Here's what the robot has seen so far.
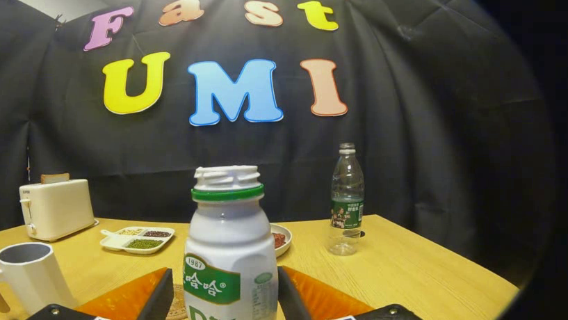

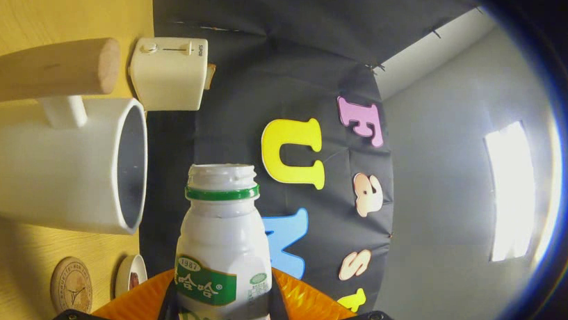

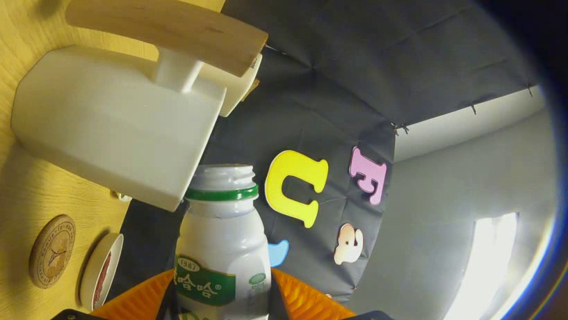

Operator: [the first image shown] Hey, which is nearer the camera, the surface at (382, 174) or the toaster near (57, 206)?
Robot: toaster near (57, 206)
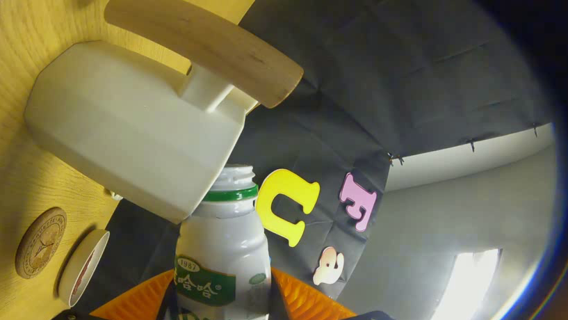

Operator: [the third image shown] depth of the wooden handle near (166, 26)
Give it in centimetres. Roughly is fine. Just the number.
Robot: 6
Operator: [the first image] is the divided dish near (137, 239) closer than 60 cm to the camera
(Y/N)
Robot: Y
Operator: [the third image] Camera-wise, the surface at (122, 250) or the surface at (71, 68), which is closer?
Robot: surface at (71, 68)
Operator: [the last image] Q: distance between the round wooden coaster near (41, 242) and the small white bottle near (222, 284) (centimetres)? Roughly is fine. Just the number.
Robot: 20
